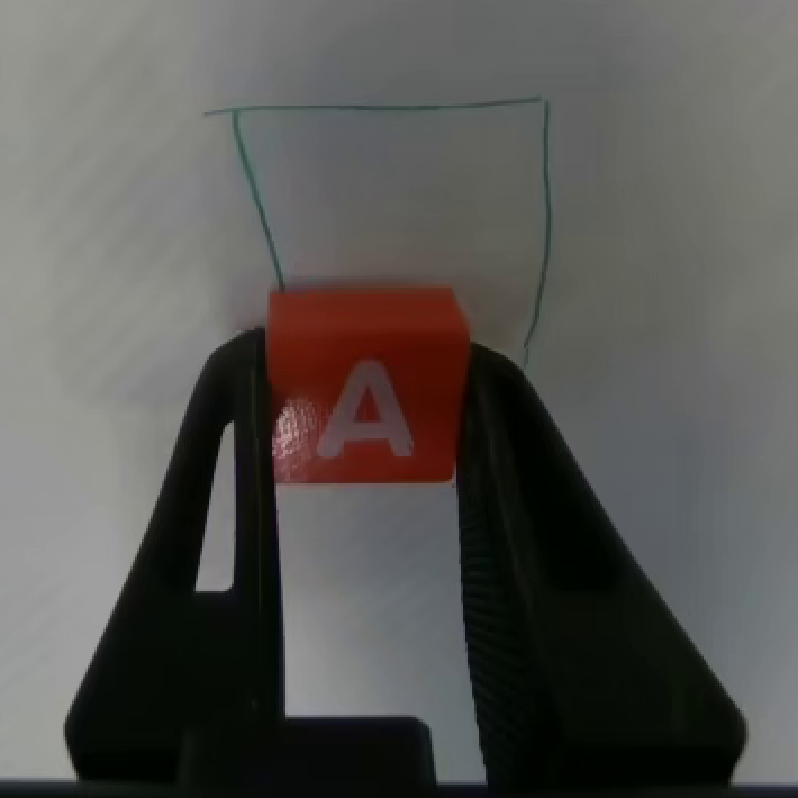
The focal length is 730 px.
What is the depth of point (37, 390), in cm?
12.8
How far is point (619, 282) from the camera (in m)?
0.122
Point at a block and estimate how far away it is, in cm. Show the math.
Location: (365, 345)
Edge pixels: (273, 385), (464, 385)
Size in pixels = 464 - 273 = 191 px
True size ≈ 2.8 cm
Distance from the camera = focal length × true size / size in pixels = 730 × 2.8 / 191 = 10.7 cm
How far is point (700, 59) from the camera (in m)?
0.107
